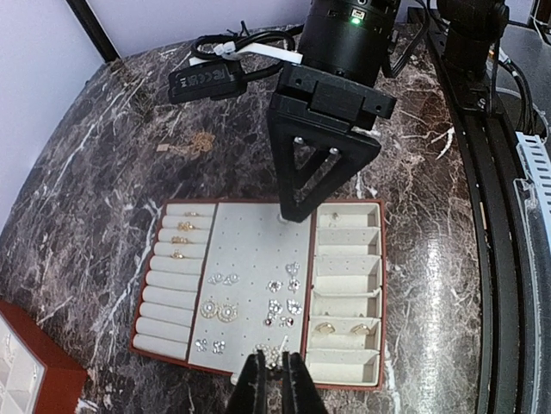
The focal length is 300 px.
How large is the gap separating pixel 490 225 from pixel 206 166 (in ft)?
1.021

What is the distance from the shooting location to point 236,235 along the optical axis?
0.256 meters

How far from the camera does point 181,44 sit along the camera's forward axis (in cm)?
52.3

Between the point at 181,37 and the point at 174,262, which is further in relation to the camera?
the point at 181,37

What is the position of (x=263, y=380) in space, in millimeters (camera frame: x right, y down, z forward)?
(-1, 50, 75)

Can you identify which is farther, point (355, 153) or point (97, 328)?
point (97, 328)

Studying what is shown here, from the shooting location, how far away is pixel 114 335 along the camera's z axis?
256mm

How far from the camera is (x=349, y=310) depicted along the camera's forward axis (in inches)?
8.66

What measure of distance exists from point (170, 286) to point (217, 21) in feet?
1.894

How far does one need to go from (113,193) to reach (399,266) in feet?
1.129

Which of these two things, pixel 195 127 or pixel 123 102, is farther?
pixel 123 102

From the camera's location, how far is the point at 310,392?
0.066 meters

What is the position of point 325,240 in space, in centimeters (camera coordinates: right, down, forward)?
(4.9, 2.7, 24.9)

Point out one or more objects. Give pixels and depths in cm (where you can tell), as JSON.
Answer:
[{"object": "sparkly silvery stud", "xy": [274, 355], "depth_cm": 19.8}, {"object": "thin gold chain", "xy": [200, 142]}]

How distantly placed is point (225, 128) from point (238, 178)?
8.3cm

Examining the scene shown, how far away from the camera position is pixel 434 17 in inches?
15.86

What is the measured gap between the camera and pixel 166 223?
0.281 meters

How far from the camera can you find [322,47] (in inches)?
6.12
